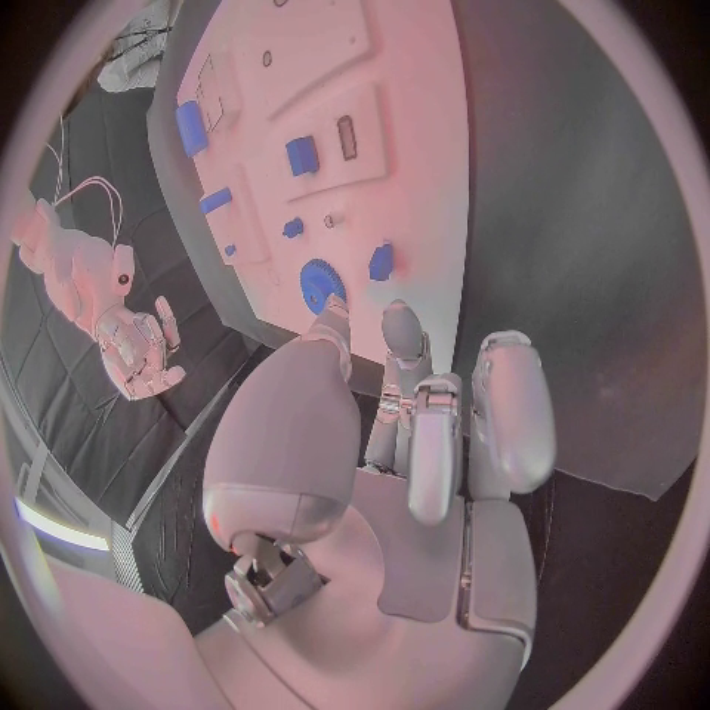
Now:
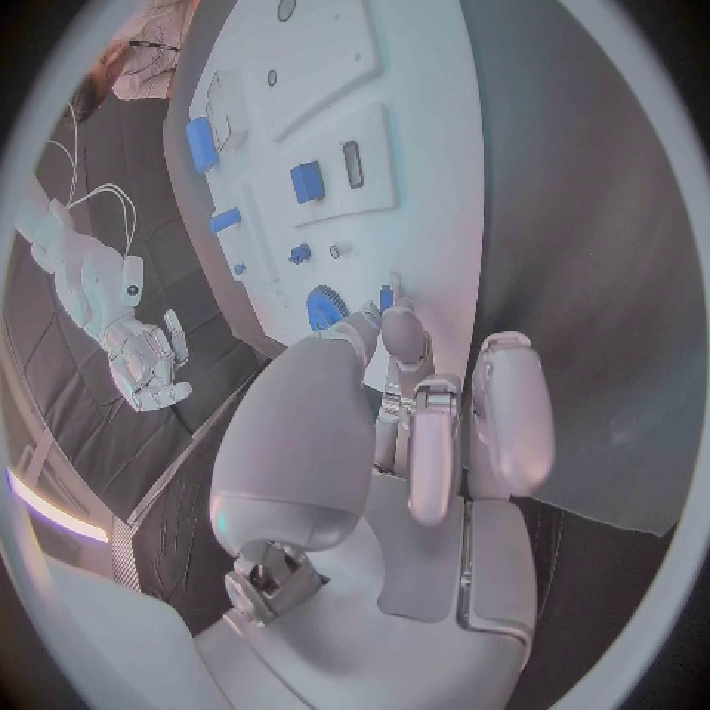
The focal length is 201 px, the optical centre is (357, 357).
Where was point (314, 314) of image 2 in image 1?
[308, 287]
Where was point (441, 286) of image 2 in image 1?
[432, 250]
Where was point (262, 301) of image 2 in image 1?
[254, 282]
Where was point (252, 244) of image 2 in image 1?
[244, 224]
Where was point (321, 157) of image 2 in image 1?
[316, 132]
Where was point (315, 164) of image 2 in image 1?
[310, 139]
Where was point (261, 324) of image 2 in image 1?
[252, 308]
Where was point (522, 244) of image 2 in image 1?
[508, 209]
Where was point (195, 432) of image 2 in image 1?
[189, 427]
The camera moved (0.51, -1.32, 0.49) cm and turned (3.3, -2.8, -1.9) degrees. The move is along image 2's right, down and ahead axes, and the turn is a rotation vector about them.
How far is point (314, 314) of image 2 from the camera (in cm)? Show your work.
Match in image 1: (308, 287)
Lens distortion: too large to triangulate
Depth ~ 21.0 cm
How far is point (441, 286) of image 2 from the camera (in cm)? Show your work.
Match in image 1: (432, 250)
Lens distortion: too large to triangulate
Depth ~ 12.7 cm
